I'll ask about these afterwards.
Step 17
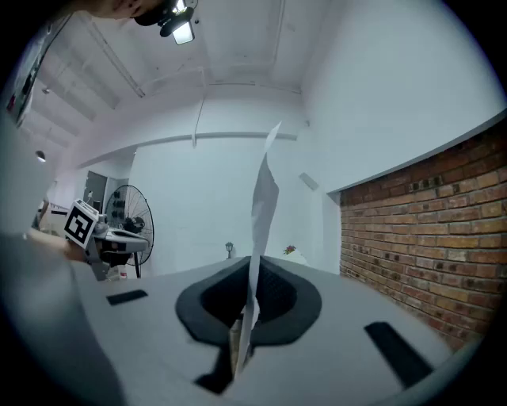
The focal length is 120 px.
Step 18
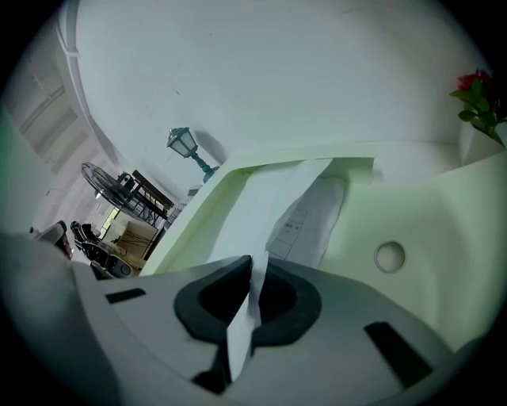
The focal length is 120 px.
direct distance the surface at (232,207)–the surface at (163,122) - 1.4 feet
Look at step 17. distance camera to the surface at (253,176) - 4.2 feet
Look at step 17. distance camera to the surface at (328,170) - 3.4 feet
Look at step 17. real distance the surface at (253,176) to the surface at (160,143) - 4.5 feet
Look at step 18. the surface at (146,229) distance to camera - 7.2 feet
